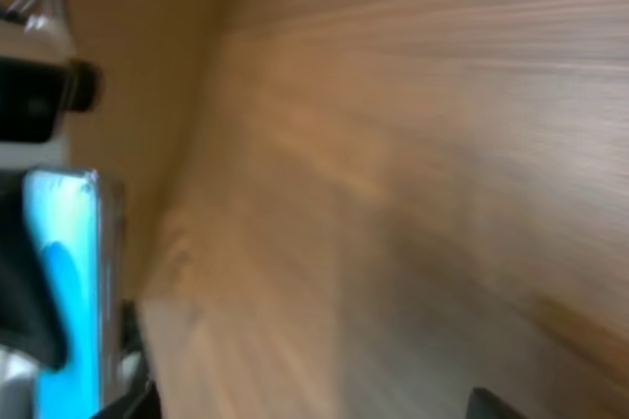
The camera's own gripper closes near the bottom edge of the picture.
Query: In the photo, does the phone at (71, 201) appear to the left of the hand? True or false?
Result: true
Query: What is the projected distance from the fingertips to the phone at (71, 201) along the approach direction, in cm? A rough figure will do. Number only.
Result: 7
